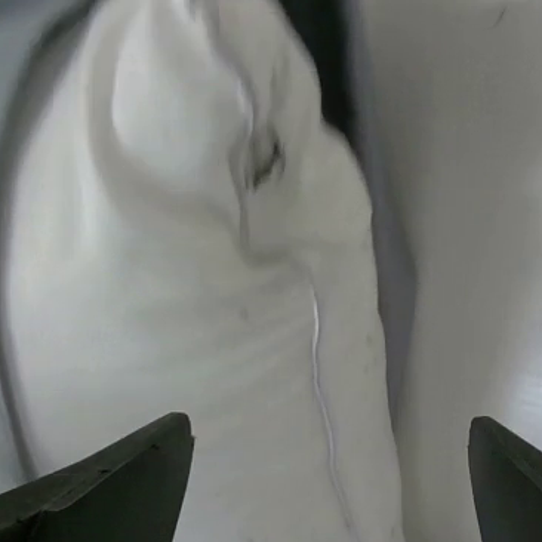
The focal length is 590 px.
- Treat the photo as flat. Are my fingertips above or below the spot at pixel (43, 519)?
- Above.
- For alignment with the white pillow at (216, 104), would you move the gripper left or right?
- Left.
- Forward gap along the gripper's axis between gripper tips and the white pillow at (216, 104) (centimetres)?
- 10.3 centimetres.
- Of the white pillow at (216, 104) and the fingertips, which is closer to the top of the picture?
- The white pillow at (216, 104).
